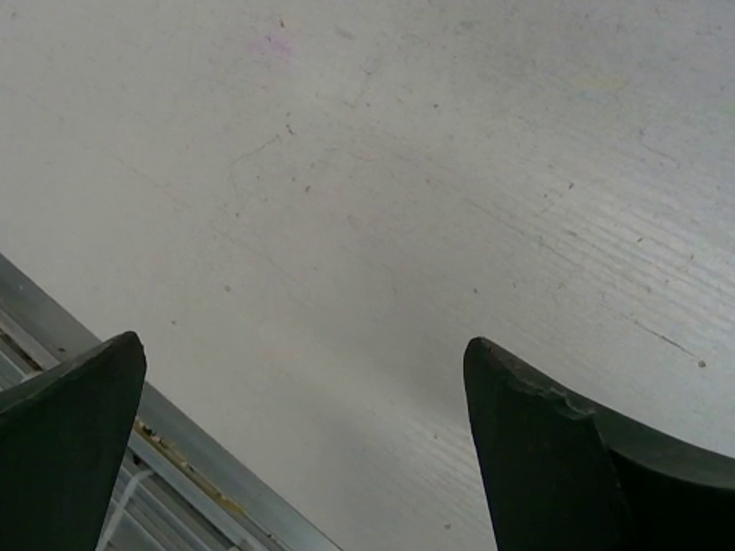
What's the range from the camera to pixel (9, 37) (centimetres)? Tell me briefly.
38.1 centimeters or so.
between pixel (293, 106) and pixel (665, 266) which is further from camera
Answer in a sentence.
Pixel (293, 106) is farther.
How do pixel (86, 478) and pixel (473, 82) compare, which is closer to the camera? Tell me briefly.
Closer: pixel (86, 478)
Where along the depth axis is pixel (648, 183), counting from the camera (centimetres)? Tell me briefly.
Depth: 24.8 centimeters.
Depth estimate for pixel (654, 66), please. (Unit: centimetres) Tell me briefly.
Close to 25.1 centimeters.
